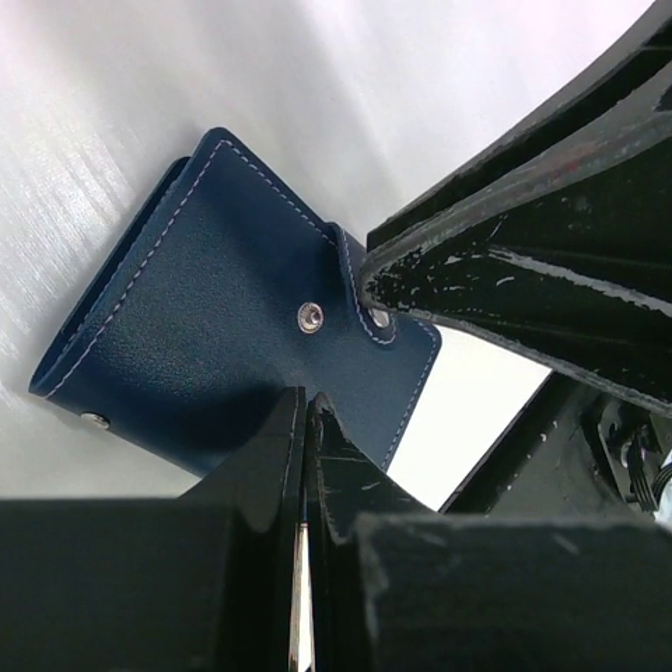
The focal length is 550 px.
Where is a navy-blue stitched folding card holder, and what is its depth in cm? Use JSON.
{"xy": [223, 301], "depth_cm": 14.0}
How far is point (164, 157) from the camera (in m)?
0.15
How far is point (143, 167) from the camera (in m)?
0.14
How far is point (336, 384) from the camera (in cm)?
16.2
